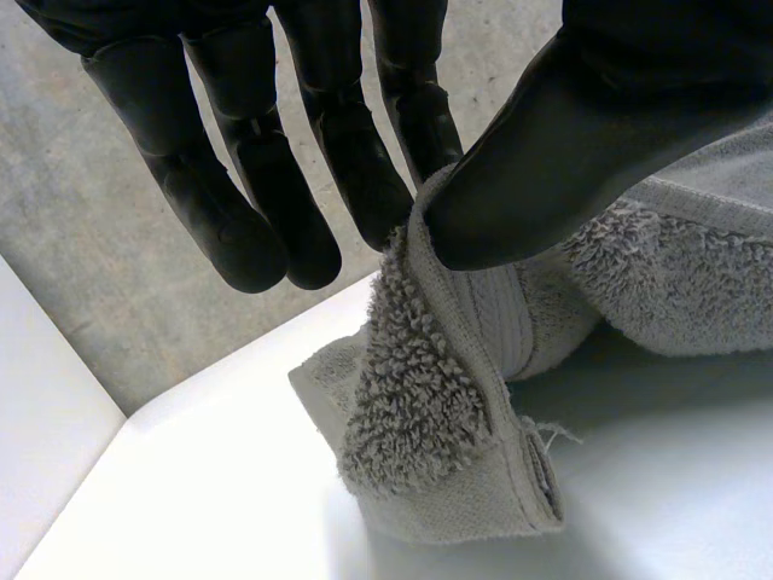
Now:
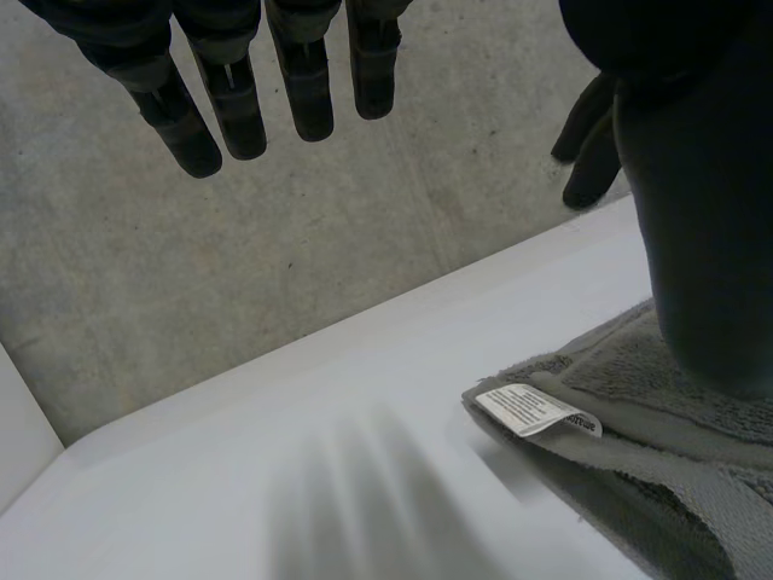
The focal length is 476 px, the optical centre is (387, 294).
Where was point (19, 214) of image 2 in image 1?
[56, 209]
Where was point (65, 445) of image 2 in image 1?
[127, 415]
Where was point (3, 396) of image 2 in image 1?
[68, 375]
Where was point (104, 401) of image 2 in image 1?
[155, 374]
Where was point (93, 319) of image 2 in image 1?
[135, 299]
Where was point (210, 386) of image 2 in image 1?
[249, 349]
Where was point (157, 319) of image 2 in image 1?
[193, 294]
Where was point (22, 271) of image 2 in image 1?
[66, 261]
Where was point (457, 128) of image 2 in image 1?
[455, 78]
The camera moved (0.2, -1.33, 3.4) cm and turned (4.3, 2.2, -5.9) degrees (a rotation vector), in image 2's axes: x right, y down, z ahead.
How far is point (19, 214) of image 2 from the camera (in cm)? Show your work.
Match in image 1: (56, 209)
Lens distortion: small
With the camera's turn undone = (56, 209) rotated by (-4.3, -2.2, 5.9) degrees = (42, 209)
Shift in x = 42 − 19 = 23 px
Pixels from centre = 42 − 387 = -345 px
Depth = (focal length × move right − pixels from centre × move ahead) ÷ shift = (476 × 0.2 − (-345) × 3.4) ÷ 23 = (95.2 − (-1173)) ÷ 23 = 1268.2 ÷ 23 = 55.1 cm
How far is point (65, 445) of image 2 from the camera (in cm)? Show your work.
Match in image 1: (127, 415)
Lens distortion: small
With the camera's turn undone = (127, 415) rotated by (-4.3, -2.2, 5.9) degrees = (84, 427)
Shift in x = 84 − 65 = 19 px
Pixels from centre = 84 − 387 = -303 px
Depth = (focal length × move right − pixels from centre × move ahead) ÷ shift = (476 × 0.2 − (-303) × 3.4) ÷ 19 = (95.2 − (-1030.2)) ÷ 19 = 1125.4 ÷ 19 = 59.2 cm
